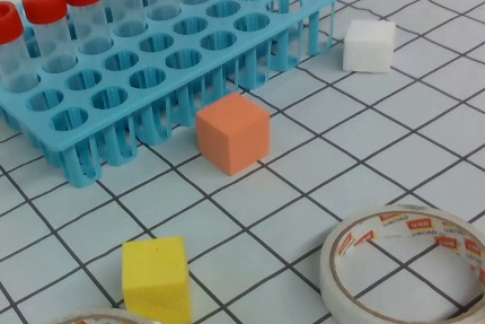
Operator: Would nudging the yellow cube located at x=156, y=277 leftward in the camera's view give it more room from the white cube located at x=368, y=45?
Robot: yes
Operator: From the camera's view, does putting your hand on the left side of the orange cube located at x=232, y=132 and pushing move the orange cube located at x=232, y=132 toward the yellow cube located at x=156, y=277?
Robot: no
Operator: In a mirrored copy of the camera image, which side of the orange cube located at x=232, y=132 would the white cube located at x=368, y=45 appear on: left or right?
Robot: left
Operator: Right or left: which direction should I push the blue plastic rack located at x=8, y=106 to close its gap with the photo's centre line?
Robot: right
